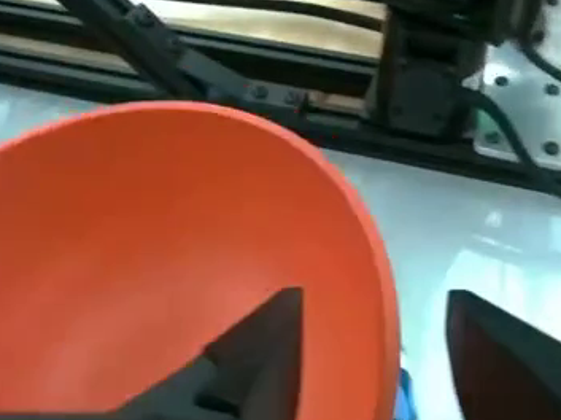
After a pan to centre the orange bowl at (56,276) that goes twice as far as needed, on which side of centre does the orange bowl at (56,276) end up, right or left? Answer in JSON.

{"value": "right"}

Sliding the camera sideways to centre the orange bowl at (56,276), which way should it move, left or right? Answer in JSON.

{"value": "left"}

